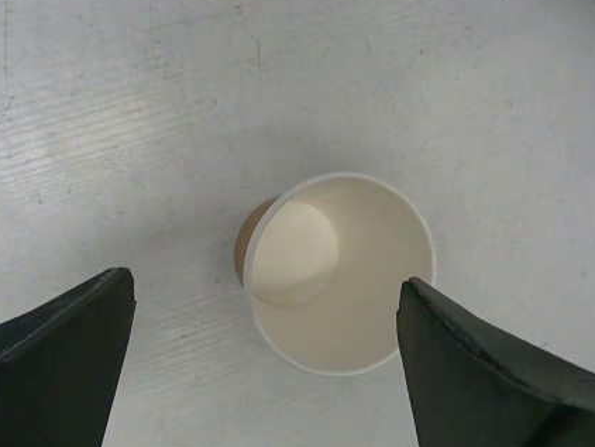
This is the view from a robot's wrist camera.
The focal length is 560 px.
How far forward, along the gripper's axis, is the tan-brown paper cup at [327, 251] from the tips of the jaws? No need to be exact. 12 cm
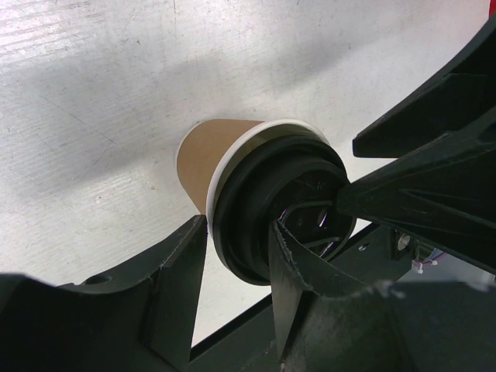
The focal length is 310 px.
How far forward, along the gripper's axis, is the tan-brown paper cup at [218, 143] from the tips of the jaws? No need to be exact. 5 cm
